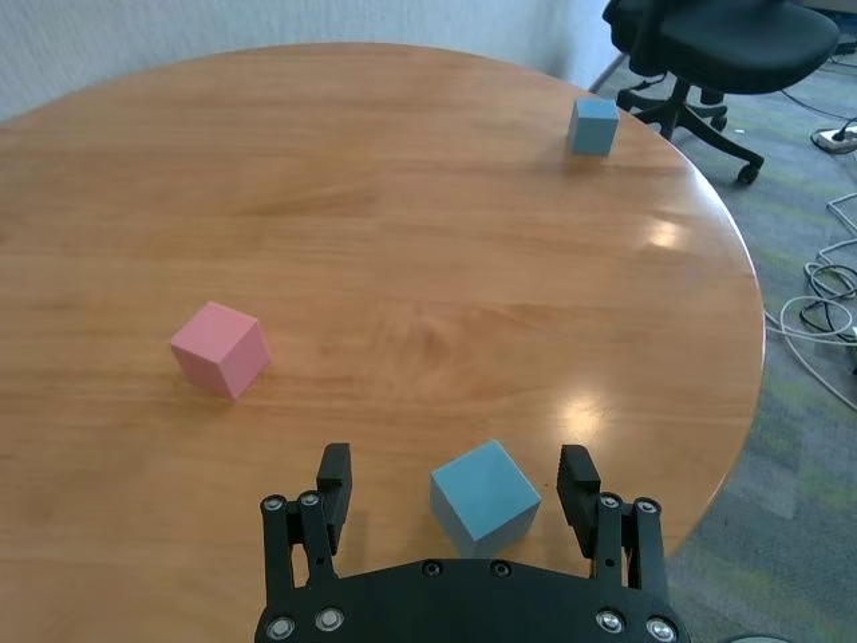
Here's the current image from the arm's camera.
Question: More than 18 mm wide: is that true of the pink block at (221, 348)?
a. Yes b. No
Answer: a

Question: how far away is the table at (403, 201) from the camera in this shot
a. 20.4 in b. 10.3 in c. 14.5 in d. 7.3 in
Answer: c

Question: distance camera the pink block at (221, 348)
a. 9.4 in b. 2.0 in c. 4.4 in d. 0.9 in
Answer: a

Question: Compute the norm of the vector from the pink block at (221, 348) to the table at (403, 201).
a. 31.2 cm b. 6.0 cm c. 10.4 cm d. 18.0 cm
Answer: d

